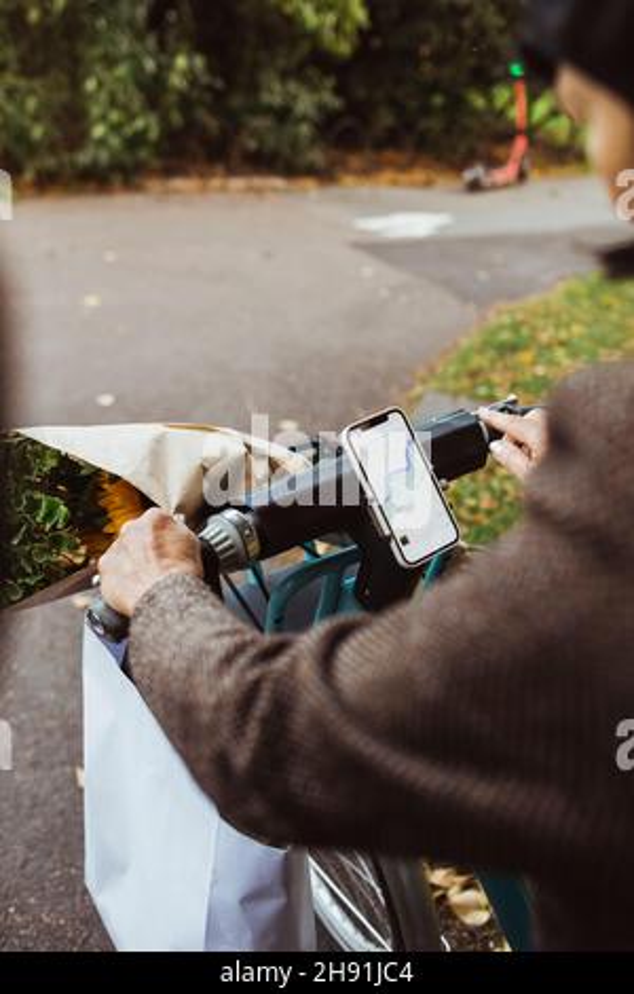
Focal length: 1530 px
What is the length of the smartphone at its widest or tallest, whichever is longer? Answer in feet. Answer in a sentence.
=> Measured along its longest side, the smartphone is about 0.5ft.
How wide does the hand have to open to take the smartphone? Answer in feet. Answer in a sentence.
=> The smartphone has a width of 0.2ft.
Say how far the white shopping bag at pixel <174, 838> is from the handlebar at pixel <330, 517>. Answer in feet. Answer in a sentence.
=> The distance of the white shopping bag at pixel <174, 838> from the handlebar at pixel <330, 517> is about 1.1ft.
